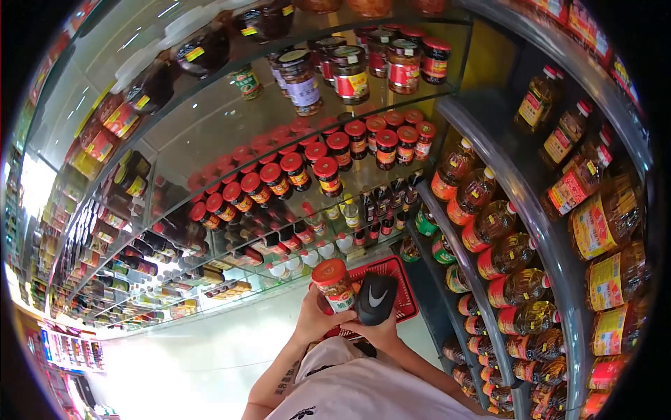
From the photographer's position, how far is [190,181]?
65.4cm

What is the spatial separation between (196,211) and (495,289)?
3.210ft

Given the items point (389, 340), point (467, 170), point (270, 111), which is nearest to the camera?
point (389, 340)

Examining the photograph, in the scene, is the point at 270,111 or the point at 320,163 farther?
the point at 270,111

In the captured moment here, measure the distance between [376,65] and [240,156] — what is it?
50.4 cm

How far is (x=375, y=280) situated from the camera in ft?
1.262

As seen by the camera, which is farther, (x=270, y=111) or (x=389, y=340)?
(x=270, y=111)

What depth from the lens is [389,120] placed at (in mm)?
609

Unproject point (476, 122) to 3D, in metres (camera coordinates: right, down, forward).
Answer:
(0.321, -0.214, 0.363)

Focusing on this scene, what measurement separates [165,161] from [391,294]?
36.19 inches

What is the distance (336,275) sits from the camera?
1.225 ft

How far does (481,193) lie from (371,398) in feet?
1.792

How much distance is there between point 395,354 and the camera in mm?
371

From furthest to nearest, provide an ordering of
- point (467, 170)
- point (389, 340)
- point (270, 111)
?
point (270, 111), point (467, 170), point (389, 340)

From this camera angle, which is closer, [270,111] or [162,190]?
[162,190]

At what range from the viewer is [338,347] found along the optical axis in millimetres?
527

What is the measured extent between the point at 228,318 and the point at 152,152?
5.633 feet

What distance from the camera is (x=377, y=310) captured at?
0.358 meters

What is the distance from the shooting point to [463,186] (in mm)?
555

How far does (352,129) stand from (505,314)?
0.784 metres

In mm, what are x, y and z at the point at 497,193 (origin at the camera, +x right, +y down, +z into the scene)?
(463, -71, 469)

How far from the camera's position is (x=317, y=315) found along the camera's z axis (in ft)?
1.250

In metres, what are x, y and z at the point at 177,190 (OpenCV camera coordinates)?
(-0.544, -0.099, 0.609)
